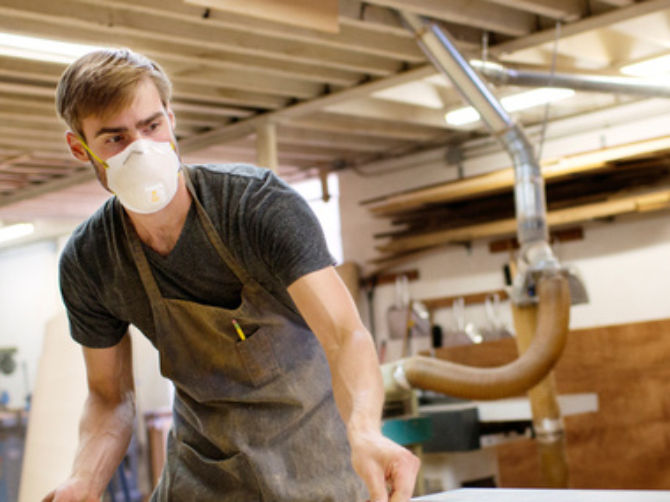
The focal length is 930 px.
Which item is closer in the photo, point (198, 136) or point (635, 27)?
point (635, 27)

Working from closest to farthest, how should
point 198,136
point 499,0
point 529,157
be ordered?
point 499,0 < point 529,157 < point 198,136

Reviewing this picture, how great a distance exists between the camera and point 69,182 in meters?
7.48

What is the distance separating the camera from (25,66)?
4.87 m

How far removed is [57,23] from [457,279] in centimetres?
376

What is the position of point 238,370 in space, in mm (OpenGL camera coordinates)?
(-179, -226, -1779)

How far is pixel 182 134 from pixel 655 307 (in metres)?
3.43

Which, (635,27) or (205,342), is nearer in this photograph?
(205,342)

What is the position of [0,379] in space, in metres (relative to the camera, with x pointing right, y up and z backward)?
(-3.89, -1.51, -11.32)

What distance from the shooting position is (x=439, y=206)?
7152 mm

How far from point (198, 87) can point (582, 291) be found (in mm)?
2554

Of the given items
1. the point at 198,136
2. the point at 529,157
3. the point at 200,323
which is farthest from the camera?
the point at 198,136

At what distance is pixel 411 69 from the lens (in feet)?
17.3

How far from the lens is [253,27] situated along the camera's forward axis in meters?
4.29

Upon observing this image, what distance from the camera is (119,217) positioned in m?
1.85

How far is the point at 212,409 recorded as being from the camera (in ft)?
5.98

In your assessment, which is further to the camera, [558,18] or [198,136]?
[198,136]

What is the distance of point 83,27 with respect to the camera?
429 cm

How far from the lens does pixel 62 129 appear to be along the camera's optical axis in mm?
6147

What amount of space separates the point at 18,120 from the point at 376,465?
502 cm

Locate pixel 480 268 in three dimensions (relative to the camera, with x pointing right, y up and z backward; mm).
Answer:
(1100, -133, -6988)

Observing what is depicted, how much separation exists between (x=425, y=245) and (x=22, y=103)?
9.95 ft

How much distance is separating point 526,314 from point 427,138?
2.48 meters
